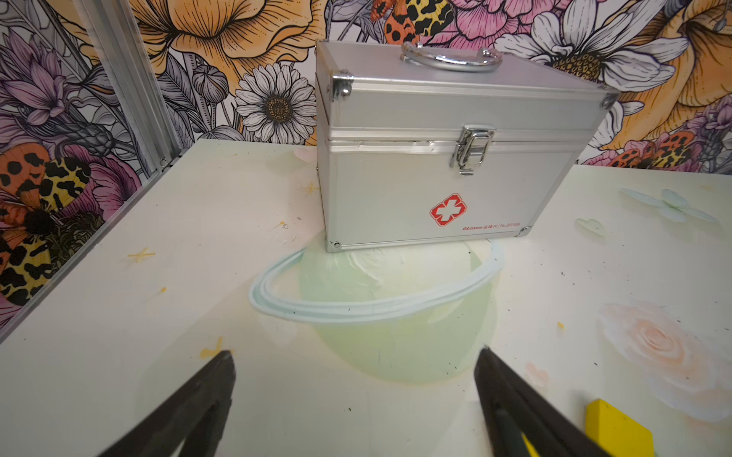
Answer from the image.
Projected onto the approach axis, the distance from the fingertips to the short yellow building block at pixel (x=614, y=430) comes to three centimetres.
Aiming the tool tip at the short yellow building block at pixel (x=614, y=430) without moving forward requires seventeen centimetres right and ten centimetres down.
